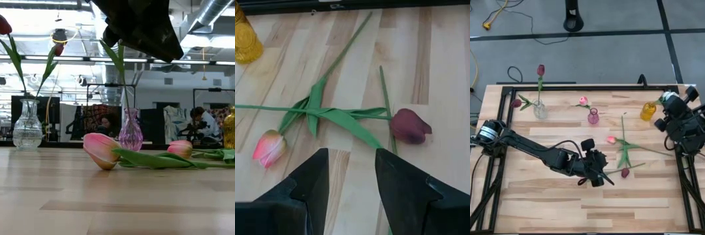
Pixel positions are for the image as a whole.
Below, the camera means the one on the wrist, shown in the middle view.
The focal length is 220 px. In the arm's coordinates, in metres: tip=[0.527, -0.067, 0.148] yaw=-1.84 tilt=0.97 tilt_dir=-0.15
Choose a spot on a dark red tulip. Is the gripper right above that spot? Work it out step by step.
Dark red tulip: pixel (410, 126)
Where the gripper would land: (367, 218)
Offset right in the picture ~ 0.058 m
Offset up in the picture ~ 0.088 m
Picture right, in the arm's axes = (cos(yaw), sin(yaw)) = (cos(-1.84), sin(-1.84)) = (-0.266, -0.964)
Picture up, in the arm's axes = (-sin(yaw), cos(yaw)) = (0.964, -0.266)
Move = offset right * picture right + offset up * picture up = 0.058 * (-0.266, -0.964) + 0.088 * (0.964, -0.266) = (0.069, -0.079) m
Goal = tip + move = (0.527, -0.067) + (0.069, -0.079) = (0.596, -0.146) m
Length of the move = sqrt(0.069**2 + (-0.079)**2) = 0.105 m
Lined up (within 0.02 m)? 0.105 >= 0.02, so no
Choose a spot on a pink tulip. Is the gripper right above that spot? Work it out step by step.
Pink tulip: pixel (270, 148)
Where the gripper would land: (367, 218)
Offset right in the picture ~ -0.110 m
Offset up in the picture ~ 0.079 m
Picture right, in the arm's axes = (cos(yaw), sin(yaw)) = (cos(-1.84), sin(-1.84)) = (-0.266, -0.964)
Picture up, in the arm's axes = (-sin(yaw), cos(yaw)) = (0.964, -0.266)
Move = offset right * picture right + offset up * picture up = -0.110 * (-0.266, -0.964) + 0.079 * (0.964, -0.266) = (0.105, 0.085) m
Goal = tip + move = (0.527, -0.067) + (0.105, 0.085) = (0.632, 0.018) m
Length of the move = sqrt(0.105**2 + 0.085**2) = 0.135 m
Lined up (within 0.02 m)? 0.135 >= 0.02, so no
